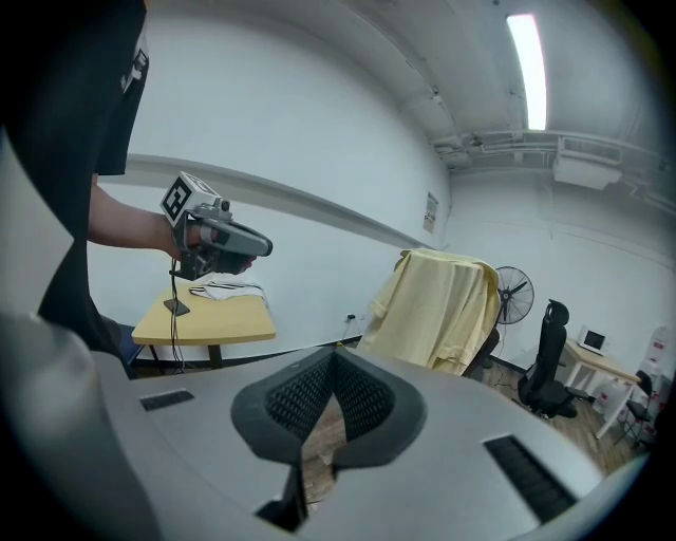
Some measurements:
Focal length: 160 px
Let me know the depth of the yellow garment at pixel (438, 305). Measure in centimetres. A rough figure will do. -> 45 centimeters
I'm checking: the spot at pixel (431, 179) further than 88 centimeters from the camera? Write 1 for yes and 0 for no. -> 1
From where this photo was taken, how far away is the spot at pixel (313, 130) (centimetres)? A rough figure will do. -> 100 centimeters
Depth ordering question: the spot at pixel (290, 171) in front of the spot at pixel (459, 357) relative to the camera? Write 1 for yes and 0 for no. -> 0
Say the depth of the spot at pixel (451, 294). Measure in centimetres. A rough figure will do. -> 44 centimeters
How much extra depth does the spot at pixel (471, 254) have over the spot at pixel (330, 255) (centimetres)? A rough figure will do. -> 73 centimeters
